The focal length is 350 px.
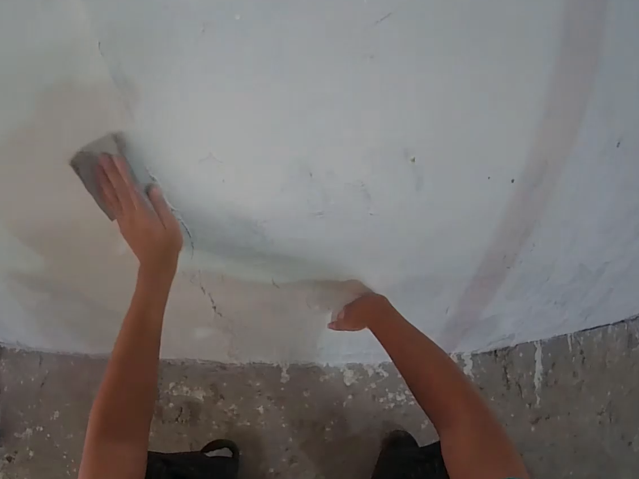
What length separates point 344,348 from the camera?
0.858m

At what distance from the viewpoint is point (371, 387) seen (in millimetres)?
820

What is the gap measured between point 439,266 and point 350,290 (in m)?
0.163

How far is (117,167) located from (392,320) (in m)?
0.427

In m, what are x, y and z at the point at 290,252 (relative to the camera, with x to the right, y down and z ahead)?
(-0.044, 0.019, 0.518)

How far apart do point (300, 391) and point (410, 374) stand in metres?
0.482

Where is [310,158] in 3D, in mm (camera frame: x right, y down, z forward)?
(-8, -93, 394)

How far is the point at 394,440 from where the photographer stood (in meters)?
0.722

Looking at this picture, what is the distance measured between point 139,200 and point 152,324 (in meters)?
0.155

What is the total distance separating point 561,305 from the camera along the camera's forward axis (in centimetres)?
71.5

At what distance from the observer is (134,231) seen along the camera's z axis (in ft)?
1.303

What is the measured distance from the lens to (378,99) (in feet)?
1.112

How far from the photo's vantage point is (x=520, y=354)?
865 millimetres

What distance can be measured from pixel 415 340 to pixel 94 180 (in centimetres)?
46.6

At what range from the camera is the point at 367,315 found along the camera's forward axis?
0.538 metres

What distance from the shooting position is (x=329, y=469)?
686 mm

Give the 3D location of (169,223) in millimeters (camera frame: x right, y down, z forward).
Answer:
(-186, -20, 406)
